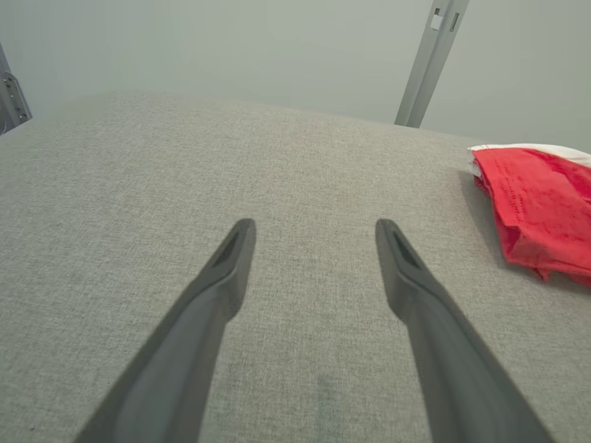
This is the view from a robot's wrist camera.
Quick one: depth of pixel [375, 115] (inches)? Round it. Approximately 28 inches
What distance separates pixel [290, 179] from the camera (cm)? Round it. Approximately 27 centimeters
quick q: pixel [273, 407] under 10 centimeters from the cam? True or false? False
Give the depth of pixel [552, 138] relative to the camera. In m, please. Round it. Approximately 0.70 meters
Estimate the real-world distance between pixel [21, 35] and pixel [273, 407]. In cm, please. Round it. Approximately 97 centimeters
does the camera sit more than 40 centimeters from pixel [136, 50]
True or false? True
